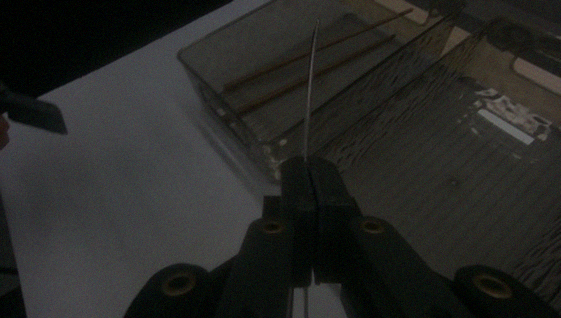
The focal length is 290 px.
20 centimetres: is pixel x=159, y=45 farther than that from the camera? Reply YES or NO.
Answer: YES.
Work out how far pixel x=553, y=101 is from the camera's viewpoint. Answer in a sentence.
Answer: The camera is separated from pixel x=553, y=101 by 28.0 centimetres.
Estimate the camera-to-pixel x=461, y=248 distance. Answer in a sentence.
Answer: Measured from the camera, pixel x=461, y=248 is 24.0 centimetres away.
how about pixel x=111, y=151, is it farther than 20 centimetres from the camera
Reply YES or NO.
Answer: YES.
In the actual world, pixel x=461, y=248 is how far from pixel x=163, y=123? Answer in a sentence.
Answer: Measured in 3D, the distance from pixel x=461, y=248 to pixel x=163, y=123 is 33.0 centimetres.
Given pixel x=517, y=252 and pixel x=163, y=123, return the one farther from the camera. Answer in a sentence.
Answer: Checking pixel x=517, y=252 against pixel x=163, y=123, the farther from the camera turns out to be pixel x=163, y=123.
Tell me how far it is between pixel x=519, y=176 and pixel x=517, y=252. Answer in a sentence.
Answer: A straight line from pixel x=519, y=176 to pixel x=517, y=252 would be 7.4 centimetres long.
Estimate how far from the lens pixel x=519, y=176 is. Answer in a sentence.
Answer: Seen from the camera, pixel x=519, y=176 lies at a depth of 26.7 centimetres.
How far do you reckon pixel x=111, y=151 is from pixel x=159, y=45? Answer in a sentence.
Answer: A string stretched from pixel x=111, y=151 to pixel x=159, y=45 would measure 18.3 centimetres.
